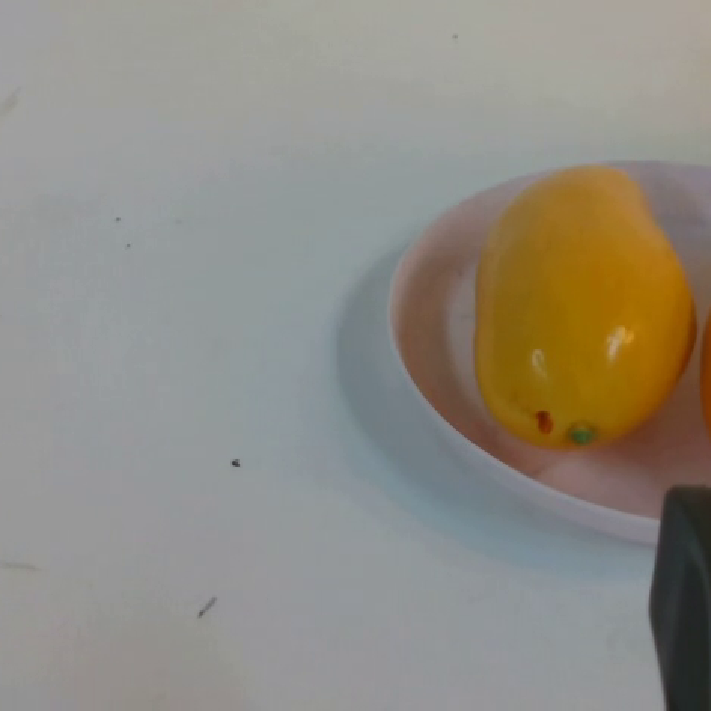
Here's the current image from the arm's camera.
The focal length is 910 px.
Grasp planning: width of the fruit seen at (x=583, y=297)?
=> Roughly 61 mm.
